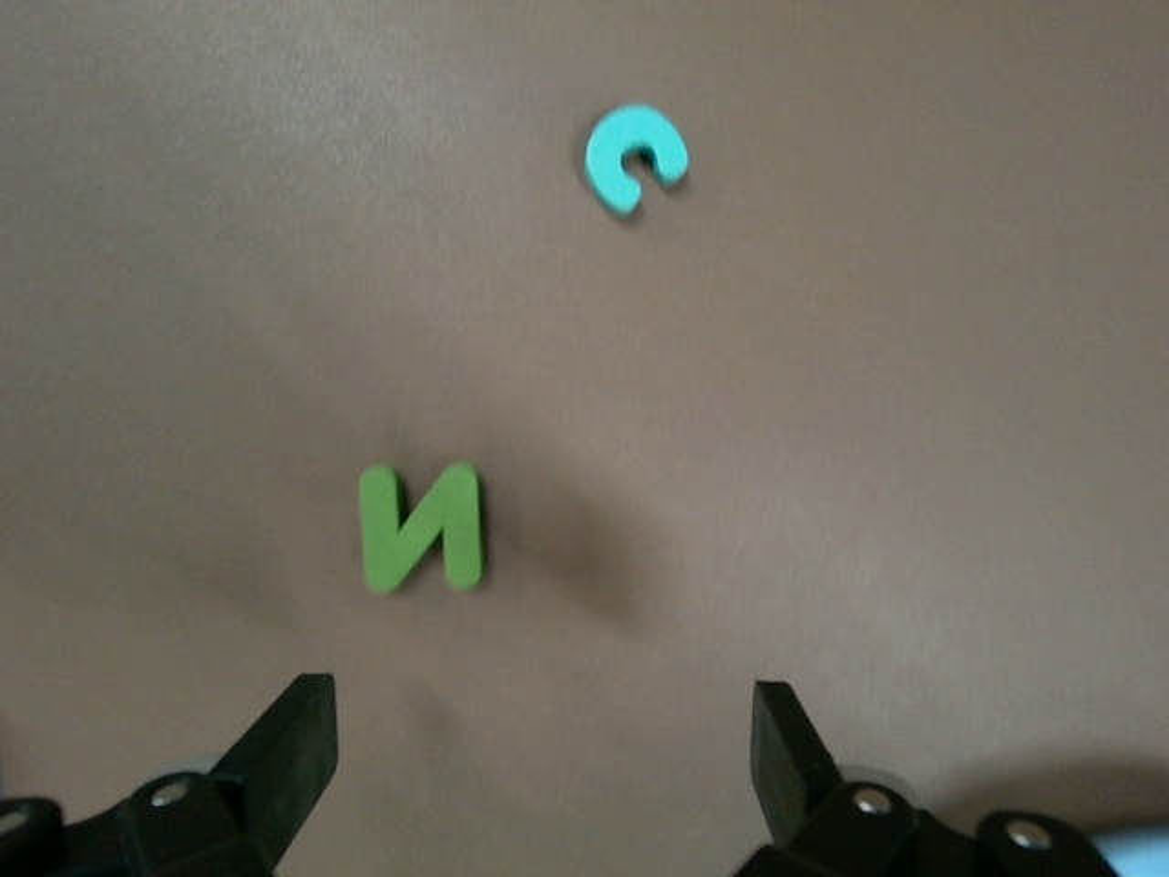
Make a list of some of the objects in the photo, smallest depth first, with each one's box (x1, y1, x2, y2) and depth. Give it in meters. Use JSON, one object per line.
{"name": "light blue object", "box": [584, 104, 689, 216], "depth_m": 0.178}
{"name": "green letter n", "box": [360, 462, 484, 594], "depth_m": 0.183}

